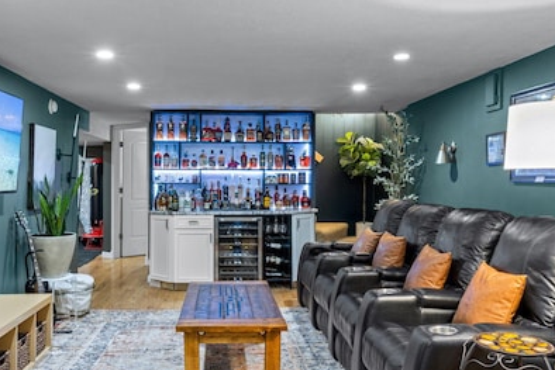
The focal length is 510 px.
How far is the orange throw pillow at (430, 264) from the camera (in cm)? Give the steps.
Endpoints: (429, 245), (411, 289)
True span ≈ 30.9 cm
Span in pixels = √((429 - 411)² + (289 - 245)²) = 48 px
Distance from the camera = focal length × true span / span in pixels = 510 × 30.9 / 48 = 328.3 cm
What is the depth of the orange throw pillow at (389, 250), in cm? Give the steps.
Endpoints: (387, 232), (387, 268)
True span ≈ 29.5 cm
Span in pixels = 268 - 232 = 36 px
Distance from the camera = focal length × true span / span in pixels = 510 × 29.5 / 36 = 417.9 cm
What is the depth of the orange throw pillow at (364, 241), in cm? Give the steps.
Endpoints: (369, 228), (358, 255)
True span ≈ 26.5 cm
Span in pixels = √((369 - 358)² + (255 - 228)²) = 29 px
Distance from the camera = focal length × true span / span in pixels = 510 × 26.5 / 29 = 466.0 cm
